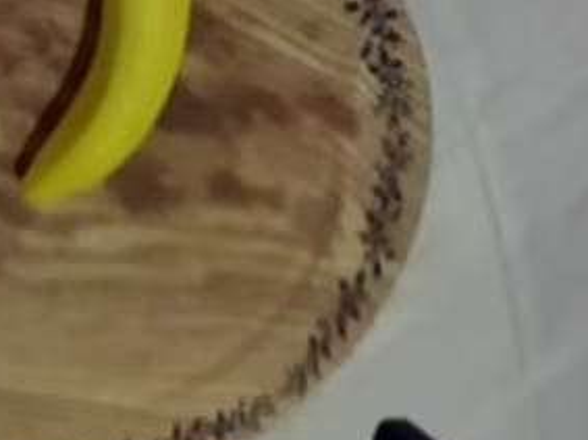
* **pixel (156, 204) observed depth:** 34.3 centimetres
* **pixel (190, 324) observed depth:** 37.7 centimetres
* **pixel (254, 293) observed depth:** 38.6 centimetres
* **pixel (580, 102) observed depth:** 45.9 centimetres
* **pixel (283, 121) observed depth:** 35.5 centimetres
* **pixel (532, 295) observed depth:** 50.5 centimetres
